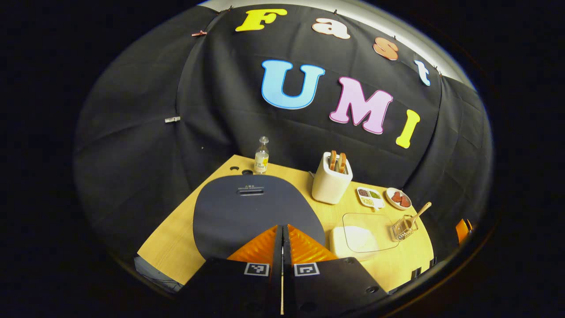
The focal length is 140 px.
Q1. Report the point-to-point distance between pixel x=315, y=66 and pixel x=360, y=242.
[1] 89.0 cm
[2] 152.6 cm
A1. 1

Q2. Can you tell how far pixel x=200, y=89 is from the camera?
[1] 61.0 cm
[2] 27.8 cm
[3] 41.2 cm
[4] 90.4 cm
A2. 1

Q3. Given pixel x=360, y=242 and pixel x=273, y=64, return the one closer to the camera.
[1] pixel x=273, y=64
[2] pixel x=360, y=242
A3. 2

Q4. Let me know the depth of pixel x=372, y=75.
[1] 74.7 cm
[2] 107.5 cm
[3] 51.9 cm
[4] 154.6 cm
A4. 3

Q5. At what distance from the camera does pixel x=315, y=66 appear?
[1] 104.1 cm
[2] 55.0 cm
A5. 2

